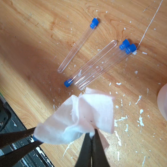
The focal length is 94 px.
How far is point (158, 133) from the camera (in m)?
0.193
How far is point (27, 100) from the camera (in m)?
0.295
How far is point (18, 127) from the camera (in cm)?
30.2
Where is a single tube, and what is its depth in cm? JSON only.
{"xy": [77, 46], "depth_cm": 25.6}
